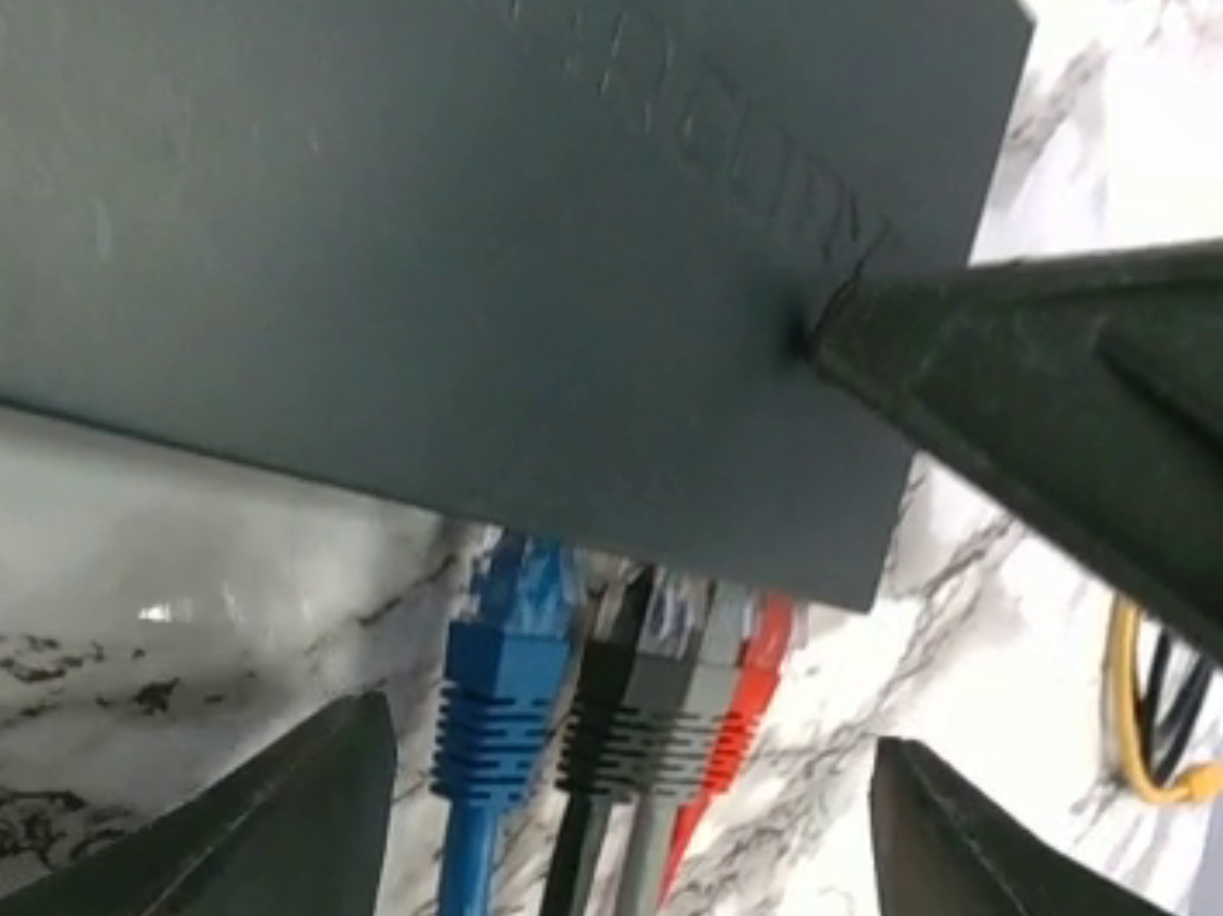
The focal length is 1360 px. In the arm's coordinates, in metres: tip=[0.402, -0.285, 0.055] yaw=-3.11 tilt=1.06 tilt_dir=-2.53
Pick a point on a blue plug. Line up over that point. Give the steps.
Blue plug: pixel (499, 686)
Going straight down, the gripper lands at: (487, 720)
Error right in the picture ≈ 0.001 m
Error up in the picture ≈ 0.005 m
Picture right, in the arm's axes = (cos(yaw), sin(yaw)) = (cos(-3.11), sin(-3.11)) = (-1.000, -0.032)
Picture up, in the arm's axes = (-sin(yaw), cos(yaw)) = (0.032, -1.000)
Move = error right * picture right + error up * picture up = 0.001 * (-1.000, -0.032) + 0.005 * (0.032, -1.000) = (-0.001, -0.005) m
New position = tip + move = (0.402, -0.285) + (-0.001, -0.005) = (0.401, -0.290) m
Distance to move = sqrt((-0.001)^2 + (-0.005)^2) = 0.005 m
Lined up before moving (within 0.02 m)? 0.005 < 0.02, so yes
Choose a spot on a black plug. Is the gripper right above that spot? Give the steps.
Black plug: pixel (599, 703)
Going straight down, the gripper lands at: (487, 720)
Error right in the picture ≈ 0.026 m
Error up in the picture ≈ -0.009 m
Picture right, in the arm's axes = (cos(yaw), sin(yaw)) = (cos(-3.11), sin(-3.11)) = (-1.000, -0.032)
Picture up, in the arm's axes = (-sin(yaw), cos(yaw)) = (0.032, -1.000)
Move = error right * picture right + error up * picture up = 0.026 * (-1.000, -0.032) + (-0.009) * (0.032, -1.000) = (-0.026, 0.008) m
New position = tip + move = (0.402, -0.285) + (-0.026, 0.008) = (0.376, -0.277) m
Distance to move = sqrt((-0.026)^2 + 0.008^2) = 0.027 m
Lined up (within 0.02 m)? 0.027 >= 0.02, so no
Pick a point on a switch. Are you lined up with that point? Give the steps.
Switch: pixel (437, 133)
Going straight down, the gripper lands at: (487, 720)
Error right in the picture ≈ -0.013 m
Error up in the picture ≈ 0.066 m
Picture right, in the arm's axes = (cos(yaw), sin(yaw)) = (cos(-3.11), sin(-3.11)) = (-1.000, -0.032)
Picture up, in the arm's axes = (-sin(yaw), cos(yaw)) = (0.032, -1.000)
Move = error right * picture right + error up * picture up = -0.013 * (-1.000, -0.032) + 0.066 * (0.032, -1.000) = (0.015, -0.066) m
New position = tip + move = (0.402, -0.285) + (0.015, -0.066) = (0.417, -0.351) m
Distance to move = sqrt(0.015^2 + (-0.066)^2) = 0.068 m
Lined up (within 0.02 m)? 0.068 >= 0.02, so no
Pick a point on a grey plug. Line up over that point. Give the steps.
Grey plug: pixel (671, 703)
Going straight down, the gripper lands at: (487, 720)
Error right in the picture ≈ 0.037 m
Error up in the picture ≈ -0.012 m
Picture right, in the arm's axes = (cos(yaw), sin(yaw)) = (cos(-3.11), sin(-3.11)) = (-1.000, -0.032)
Picture up, in the arm's axes = (-sin(yaw), cos(yaw)) = (0.032, -1.000)
Move = error right * picture right + error up * picture up = 0.037 * (-1.000, -0.032) + (-0.012) * (0.032, -1.000) = (-0.037, 0.011) m
New position = tip + move = (0.402, -0.285) + (-0.037, 0.011) = (0.365, -0.274) m
Distance to move = sqrt((-0.037)^2 + 0.011^2) = 0.039 m
Lined up before moving (within 0.02 m)? 0.039 >= 0.02, so no
